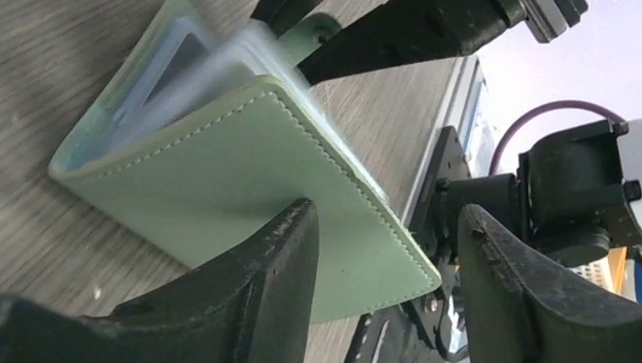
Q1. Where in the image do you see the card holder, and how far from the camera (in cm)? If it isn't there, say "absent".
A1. (244, 160), 13.9 cm

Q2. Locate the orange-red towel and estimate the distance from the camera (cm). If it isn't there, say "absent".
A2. absent

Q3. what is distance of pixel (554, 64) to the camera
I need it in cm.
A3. Approx. 61.5 cm.

